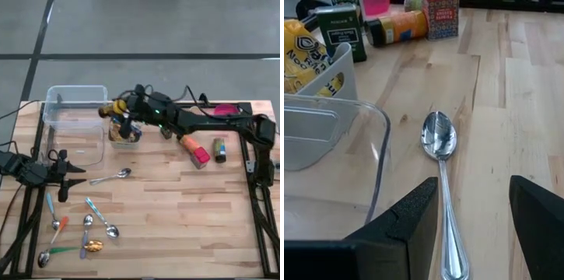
> From the camera, how far is the spoon near (439, 148), in inches?
It's roughly 10.4 inches from the lens.
> Straight-line distance, the point at (437, 155) to the spoon near (439, 148), in inches?
Approximately 0.3 inches.
> What's the camera depth reading for the point at (420, 214), in inches?
Roughly 2.8 inches from the viewpoint.
> The point at (437, 155) is how far from the camera, in inches?
10.3 inches, roughly.
> In terms of distance from the camera, by what margin does the point at (515, 151) exceed the point at (551, 183), in inches?
The point at (515, 151) is 1.4 inches farther back.
> Tell me the distance from the camera to the point at (414, 74). Answer in inches.
It's about 15.8 inches away.
> How far away from the viewer does the point at (375, 223) sit, in inches?
The depth is 2.6 inches.
> distance camera the point at (357, 65)
Answer in inches.
That's 17.1 inches.
